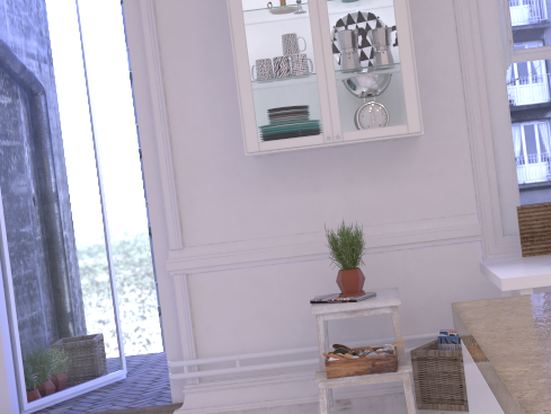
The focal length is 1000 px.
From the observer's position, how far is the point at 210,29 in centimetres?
497

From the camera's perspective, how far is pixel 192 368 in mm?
5021

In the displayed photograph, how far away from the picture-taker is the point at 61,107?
5855mm

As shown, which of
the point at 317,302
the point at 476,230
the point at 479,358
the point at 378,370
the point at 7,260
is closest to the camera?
the point at 479,358

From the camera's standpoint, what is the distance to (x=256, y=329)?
5013mm

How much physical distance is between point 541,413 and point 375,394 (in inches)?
156

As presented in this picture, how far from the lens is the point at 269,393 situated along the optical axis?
16.4 ft

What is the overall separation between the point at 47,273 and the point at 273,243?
1.43 m

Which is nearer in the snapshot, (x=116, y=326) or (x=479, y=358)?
(x=479, y=358)

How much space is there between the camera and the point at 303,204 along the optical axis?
4967mm

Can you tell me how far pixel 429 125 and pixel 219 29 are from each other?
45.2 inches

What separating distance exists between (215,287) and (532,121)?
13.4 ft

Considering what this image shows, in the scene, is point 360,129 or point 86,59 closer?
point 360,129

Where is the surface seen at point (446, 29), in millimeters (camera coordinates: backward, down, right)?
(-4875, -870, 842)

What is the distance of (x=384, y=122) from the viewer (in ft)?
14.8

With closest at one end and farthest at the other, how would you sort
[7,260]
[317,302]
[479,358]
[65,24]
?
[479,358], [317,302], [7,260], [65,24]

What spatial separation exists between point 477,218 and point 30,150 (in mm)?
2486

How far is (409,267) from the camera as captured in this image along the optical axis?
4934mm

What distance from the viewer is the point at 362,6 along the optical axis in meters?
4.51

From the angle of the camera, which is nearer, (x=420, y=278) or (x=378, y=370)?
(x=378, y=370)

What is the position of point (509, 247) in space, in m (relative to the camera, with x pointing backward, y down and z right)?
(-4.88, 0.20, 1.16)

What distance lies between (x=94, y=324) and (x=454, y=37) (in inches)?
106

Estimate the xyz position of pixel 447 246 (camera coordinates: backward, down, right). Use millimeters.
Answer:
(-4911, 195, 853)
